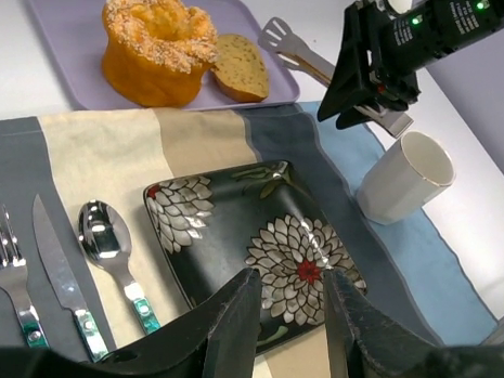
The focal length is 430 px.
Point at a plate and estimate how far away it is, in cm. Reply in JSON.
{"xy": [222, 222], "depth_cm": 44.1}
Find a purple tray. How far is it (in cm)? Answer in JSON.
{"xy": [66, 3], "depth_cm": 49.8}
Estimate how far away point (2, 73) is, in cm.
41.5
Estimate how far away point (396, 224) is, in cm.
57.5
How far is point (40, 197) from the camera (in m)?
0.369
